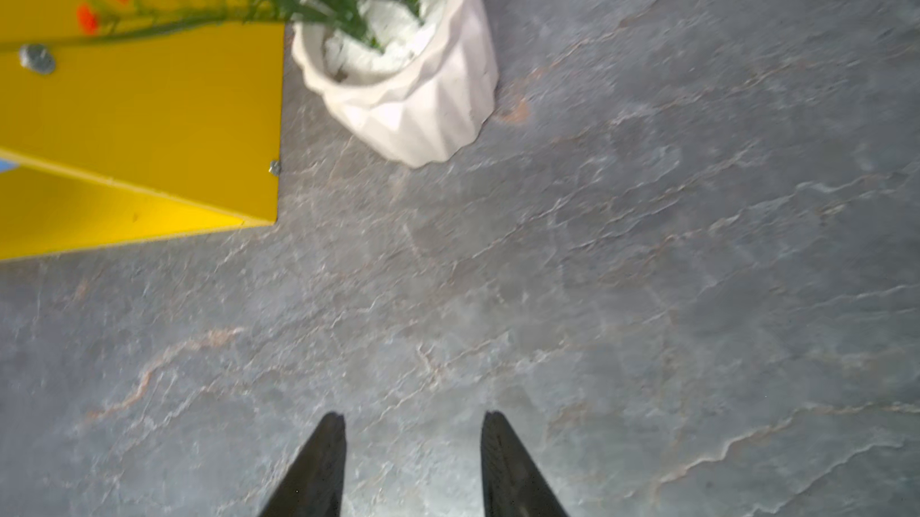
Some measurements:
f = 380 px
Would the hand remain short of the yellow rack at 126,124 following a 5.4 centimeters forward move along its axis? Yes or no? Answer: Yes.
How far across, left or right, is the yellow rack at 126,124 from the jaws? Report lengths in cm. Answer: Left: 13.0 centimeters.
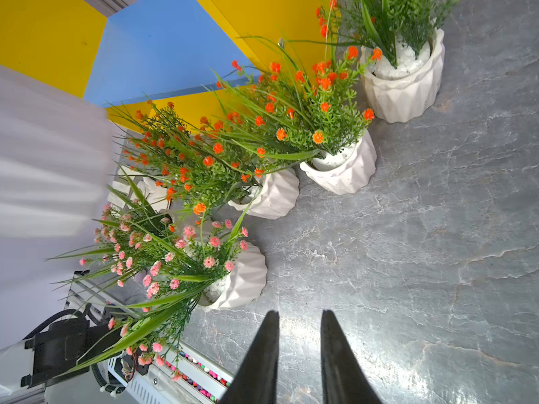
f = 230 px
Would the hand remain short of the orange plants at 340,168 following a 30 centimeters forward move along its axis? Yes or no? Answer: No.
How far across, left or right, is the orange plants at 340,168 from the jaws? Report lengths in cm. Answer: Right: 4.6 centimeters.
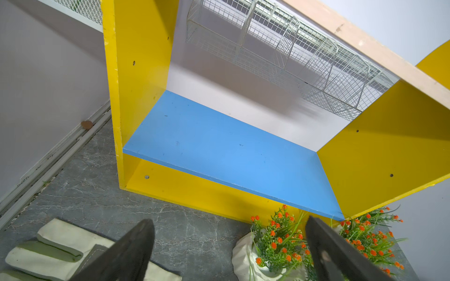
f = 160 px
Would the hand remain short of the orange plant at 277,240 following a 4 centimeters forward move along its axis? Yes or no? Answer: Yes.
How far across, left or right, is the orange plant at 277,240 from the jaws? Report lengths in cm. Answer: Right: 8.6 centimeters.
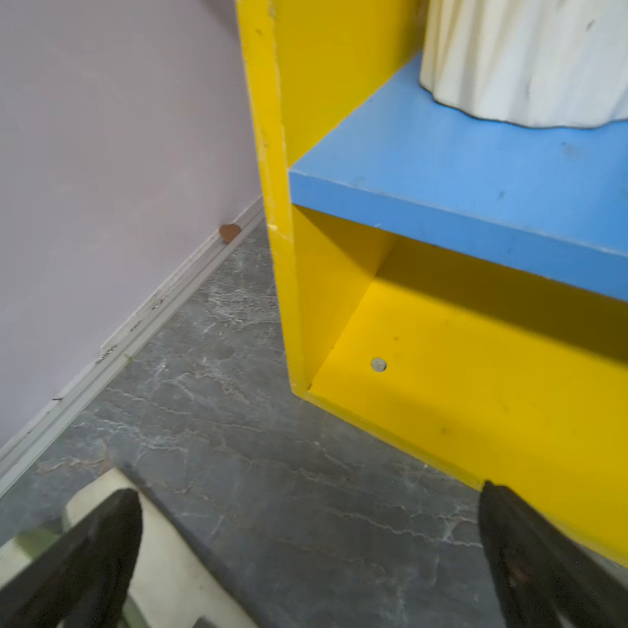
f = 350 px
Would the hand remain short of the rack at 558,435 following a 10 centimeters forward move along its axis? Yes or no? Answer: No.
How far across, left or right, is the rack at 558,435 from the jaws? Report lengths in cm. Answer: Right: 13.7 centimeters.
